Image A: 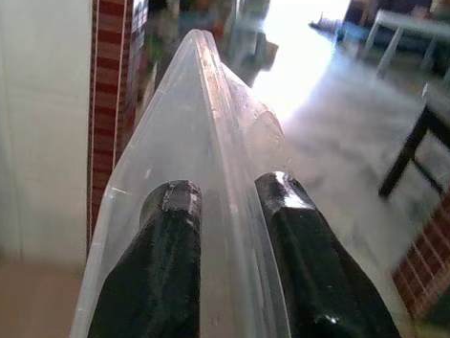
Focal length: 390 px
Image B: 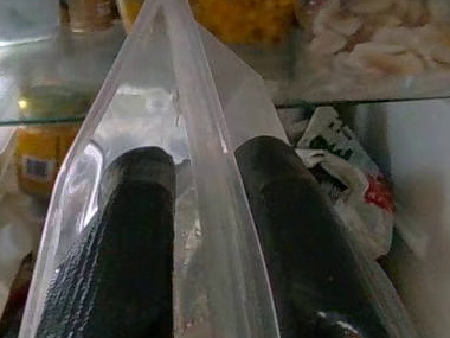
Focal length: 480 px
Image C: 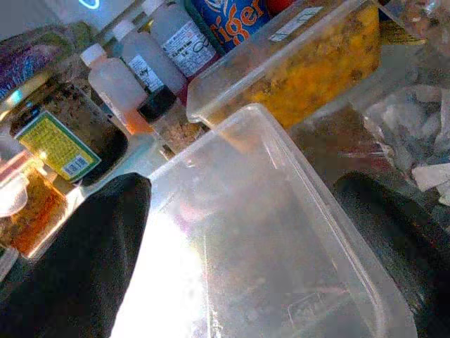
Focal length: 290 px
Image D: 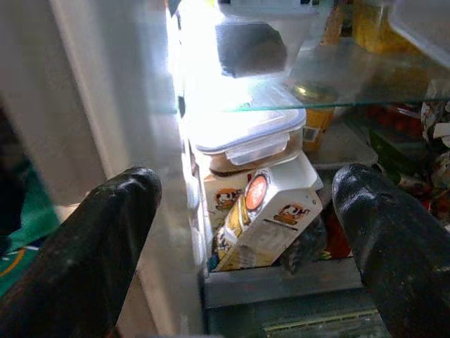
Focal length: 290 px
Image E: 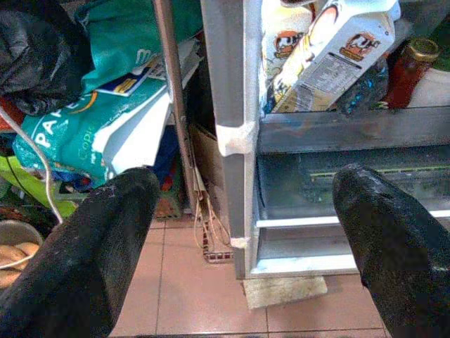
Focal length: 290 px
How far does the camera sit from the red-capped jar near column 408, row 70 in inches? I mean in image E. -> Roughly 14.7 inches.
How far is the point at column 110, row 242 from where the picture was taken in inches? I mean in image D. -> Looks like 2.6 inches.
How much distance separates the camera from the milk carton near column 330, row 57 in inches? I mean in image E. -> About 13.4 inches from the camera.
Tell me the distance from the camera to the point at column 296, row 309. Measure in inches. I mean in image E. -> The camera is 28.9 inches from the point at column 296, row 309.
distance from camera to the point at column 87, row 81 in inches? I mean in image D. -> 3.7 inches, roughly.
